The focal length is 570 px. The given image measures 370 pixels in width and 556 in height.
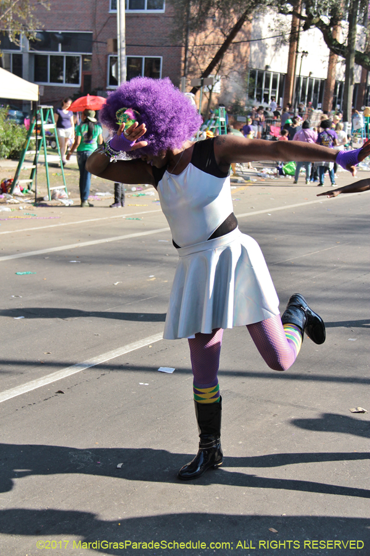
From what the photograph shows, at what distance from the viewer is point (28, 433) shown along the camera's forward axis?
3449mm

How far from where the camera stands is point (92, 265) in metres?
7.62

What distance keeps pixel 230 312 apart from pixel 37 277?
4.68m

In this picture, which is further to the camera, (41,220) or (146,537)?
(41,220)

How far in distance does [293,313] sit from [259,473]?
1023 millimetres

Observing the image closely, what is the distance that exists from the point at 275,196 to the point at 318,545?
530 inches

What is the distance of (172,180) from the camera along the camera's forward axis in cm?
284

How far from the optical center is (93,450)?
3.28 metres

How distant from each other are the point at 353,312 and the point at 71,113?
15.5 m

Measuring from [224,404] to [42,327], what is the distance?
2.24 metres

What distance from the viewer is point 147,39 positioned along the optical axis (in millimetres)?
31016

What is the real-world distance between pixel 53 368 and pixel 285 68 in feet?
127

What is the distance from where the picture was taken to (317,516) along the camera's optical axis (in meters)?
2.72

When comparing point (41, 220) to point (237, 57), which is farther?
point (237, 57)

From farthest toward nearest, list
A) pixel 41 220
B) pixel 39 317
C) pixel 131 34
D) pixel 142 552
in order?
pixel 131 34
pixel 41 220
pixel 39 317
pixel 142 552

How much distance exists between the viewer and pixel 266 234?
997cm

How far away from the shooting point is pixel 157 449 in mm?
3297

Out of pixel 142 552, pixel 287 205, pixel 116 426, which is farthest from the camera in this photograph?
pixel 287 205

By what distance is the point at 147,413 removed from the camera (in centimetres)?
372

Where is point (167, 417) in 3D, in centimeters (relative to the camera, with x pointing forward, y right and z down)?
(367, -11, 90)

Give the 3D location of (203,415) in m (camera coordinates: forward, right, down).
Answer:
(3.08, 0.10, 0.74)

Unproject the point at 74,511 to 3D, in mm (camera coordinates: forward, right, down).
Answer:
(2744, -529, 1118)

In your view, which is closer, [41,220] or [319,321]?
[319,321]
